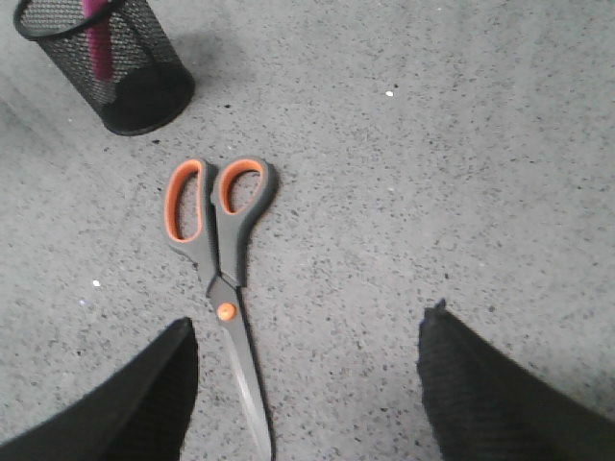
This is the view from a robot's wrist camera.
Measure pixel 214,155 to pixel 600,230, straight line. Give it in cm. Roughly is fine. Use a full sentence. The distance of pixel 214,155 from pixel 600,230 is about 25 cm.
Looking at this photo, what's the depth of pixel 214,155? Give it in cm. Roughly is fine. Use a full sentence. The depth of pixel 214,155 is 35 cm.
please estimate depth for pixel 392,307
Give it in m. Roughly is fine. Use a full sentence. Seen from the camera, pixel 392,307 lies at a depth of 0.25 m.
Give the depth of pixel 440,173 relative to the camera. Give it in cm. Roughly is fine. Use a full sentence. From the lens, pixel 440,173 is about 29 cm away.
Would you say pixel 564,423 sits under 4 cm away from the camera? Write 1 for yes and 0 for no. 0
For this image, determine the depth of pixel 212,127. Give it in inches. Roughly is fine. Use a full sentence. The z-distance from the camera to pixel 212,127 is 14 in.
